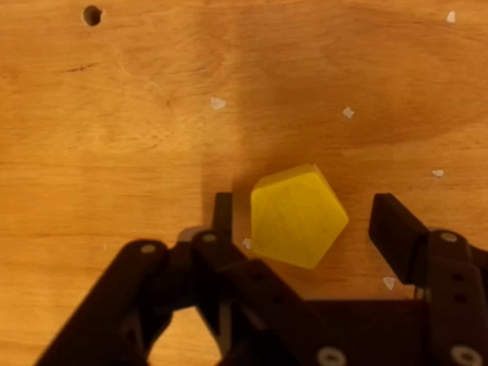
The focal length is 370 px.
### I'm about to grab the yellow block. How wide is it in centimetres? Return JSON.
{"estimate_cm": 4.3}

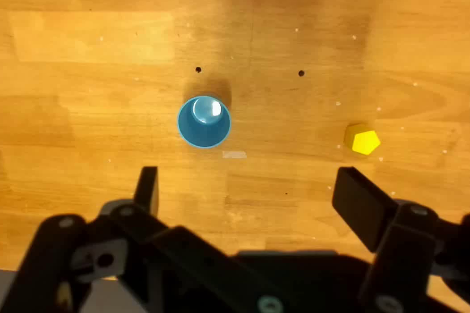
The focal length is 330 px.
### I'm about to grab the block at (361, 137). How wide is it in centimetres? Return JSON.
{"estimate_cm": 5.3}

